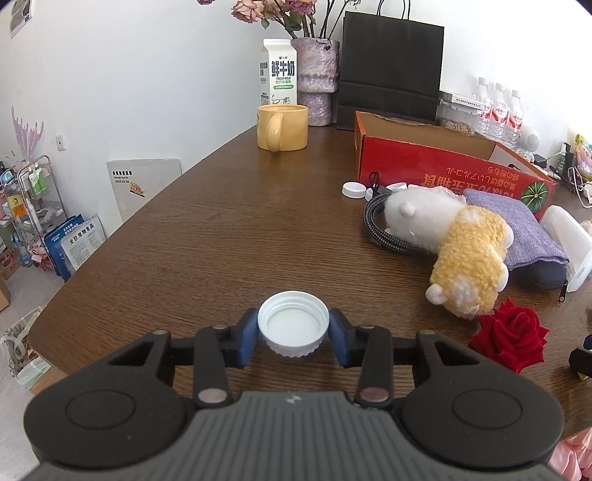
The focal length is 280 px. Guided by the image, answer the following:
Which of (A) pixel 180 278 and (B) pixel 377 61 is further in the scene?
(B) pixel 377 61

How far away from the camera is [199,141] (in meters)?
0.867

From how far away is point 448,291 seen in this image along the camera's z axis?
0.161 meters

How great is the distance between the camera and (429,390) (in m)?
0.056

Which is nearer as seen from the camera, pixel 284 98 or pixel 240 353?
pixel 240 353

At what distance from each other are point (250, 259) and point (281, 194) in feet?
0.413

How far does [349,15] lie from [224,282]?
0.674 m

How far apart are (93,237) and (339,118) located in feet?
4.308

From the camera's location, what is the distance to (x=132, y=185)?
3.364 feet

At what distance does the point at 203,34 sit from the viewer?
0.641m

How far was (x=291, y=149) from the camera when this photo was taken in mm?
475

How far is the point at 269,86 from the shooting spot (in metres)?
0.560

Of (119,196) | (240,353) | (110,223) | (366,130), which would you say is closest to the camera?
(240,353)

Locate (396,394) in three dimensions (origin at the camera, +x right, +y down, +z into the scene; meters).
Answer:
(0.059, 0.084, 0.134)

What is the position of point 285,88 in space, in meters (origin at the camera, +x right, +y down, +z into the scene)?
(-0.022, -0.374, 0.578)

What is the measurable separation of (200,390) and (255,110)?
2.792ft

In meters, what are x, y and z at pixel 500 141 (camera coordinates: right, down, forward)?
(0.552, -0.284, 0.546)

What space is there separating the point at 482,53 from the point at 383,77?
1.184 feet

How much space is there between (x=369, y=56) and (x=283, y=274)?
23.96 inches

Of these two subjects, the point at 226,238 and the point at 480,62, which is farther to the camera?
the point at 480,62

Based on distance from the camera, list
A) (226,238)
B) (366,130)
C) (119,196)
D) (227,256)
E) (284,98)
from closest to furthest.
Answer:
(227,256), (226,238), (366,130), (284,98), (119,196)

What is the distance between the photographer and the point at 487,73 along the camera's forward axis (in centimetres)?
53.7

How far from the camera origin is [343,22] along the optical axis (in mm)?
501
